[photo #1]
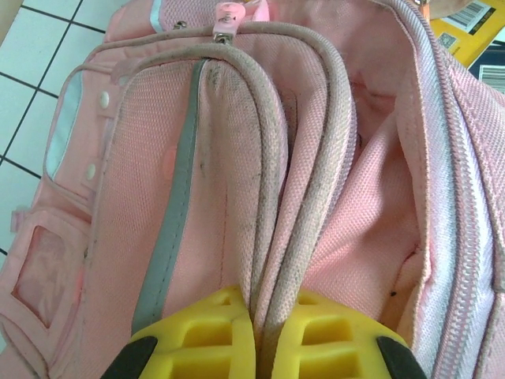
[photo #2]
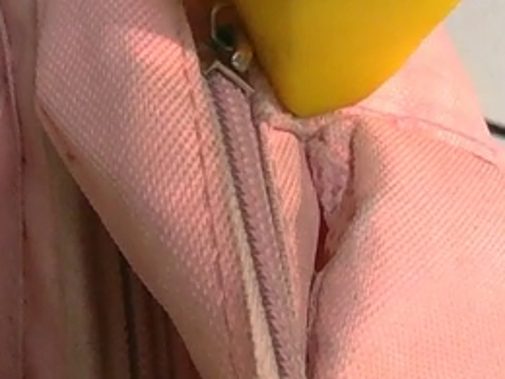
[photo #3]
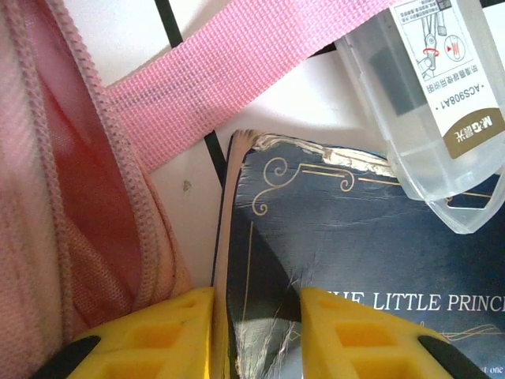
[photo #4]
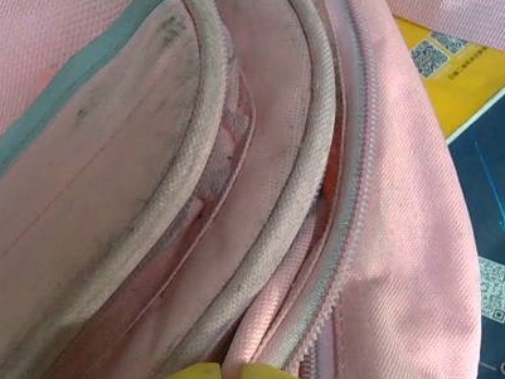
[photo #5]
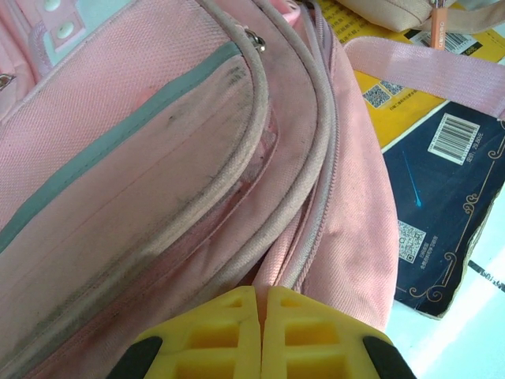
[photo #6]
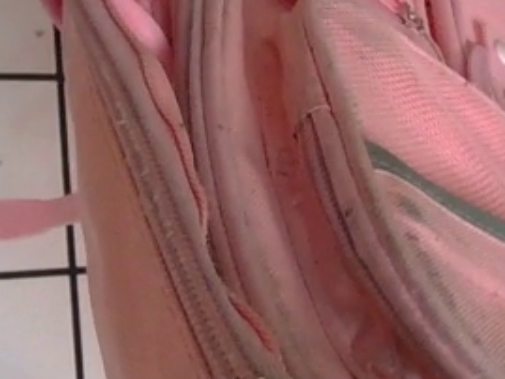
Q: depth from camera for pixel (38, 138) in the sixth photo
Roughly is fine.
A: 37 cm
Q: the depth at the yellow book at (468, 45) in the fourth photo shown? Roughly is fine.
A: 21 cm
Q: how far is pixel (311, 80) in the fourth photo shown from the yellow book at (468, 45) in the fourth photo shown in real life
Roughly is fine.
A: 12 cm
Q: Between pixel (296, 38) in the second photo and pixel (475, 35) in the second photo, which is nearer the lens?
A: pixel (296, 38) in the second photo
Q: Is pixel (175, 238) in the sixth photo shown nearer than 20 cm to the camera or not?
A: yes
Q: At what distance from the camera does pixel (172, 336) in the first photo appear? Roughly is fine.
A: 7 cm
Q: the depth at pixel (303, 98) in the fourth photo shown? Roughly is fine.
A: 12 cm
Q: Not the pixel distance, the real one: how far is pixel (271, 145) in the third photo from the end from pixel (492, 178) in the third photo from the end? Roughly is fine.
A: 13 cm
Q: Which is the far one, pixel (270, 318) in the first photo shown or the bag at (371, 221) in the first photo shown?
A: the bag at (371, 221) in the first photo shown
